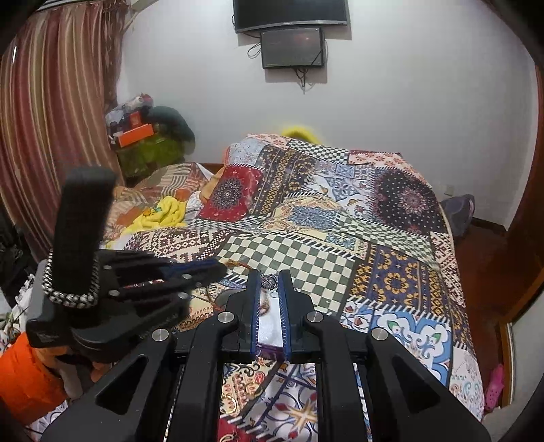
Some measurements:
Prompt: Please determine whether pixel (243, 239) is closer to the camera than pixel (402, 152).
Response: Yes.

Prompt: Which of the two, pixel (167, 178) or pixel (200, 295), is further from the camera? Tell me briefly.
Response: Pixel (167, 178).

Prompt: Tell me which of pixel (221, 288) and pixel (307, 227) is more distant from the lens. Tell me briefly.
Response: pixel (307, 227)

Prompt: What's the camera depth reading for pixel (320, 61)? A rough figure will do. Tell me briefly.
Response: Pixel (320, 61) sits about 0.95 m away.

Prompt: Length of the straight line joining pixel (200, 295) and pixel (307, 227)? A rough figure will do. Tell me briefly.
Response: Estimated: 0.23 m.

